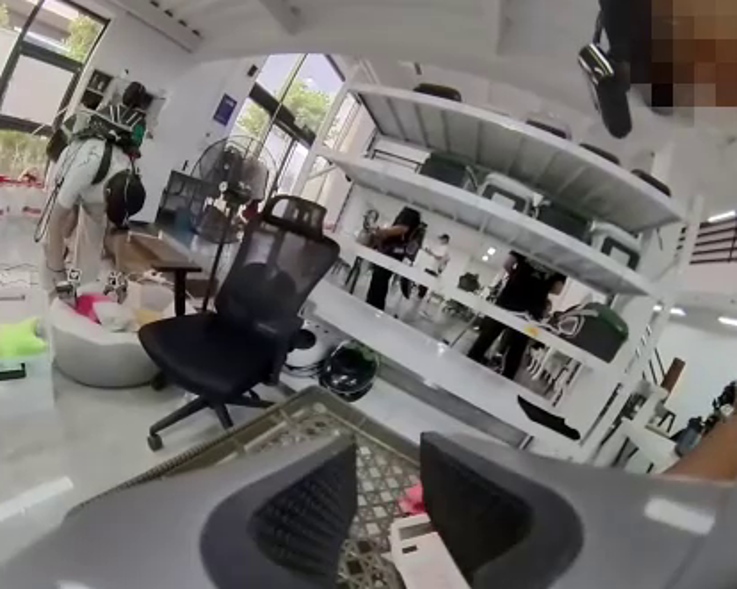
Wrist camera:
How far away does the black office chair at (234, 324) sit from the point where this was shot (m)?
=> About 1.212 m.
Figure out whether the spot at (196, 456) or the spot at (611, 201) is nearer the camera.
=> the spot at (196, 456)
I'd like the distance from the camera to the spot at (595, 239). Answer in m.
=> The camera is 1.069 m from the spot at (595, 239).
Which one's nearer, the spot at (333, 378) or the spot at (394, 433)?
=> That would be the spot at (394, 433).
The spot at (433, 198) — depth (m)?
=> Somewhere near 1.359 m.
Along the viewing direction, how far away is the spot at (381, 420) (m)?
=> Maybe 1.400 m.
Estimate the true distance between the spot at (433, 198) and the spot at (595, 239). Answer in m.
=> ~0.858 m
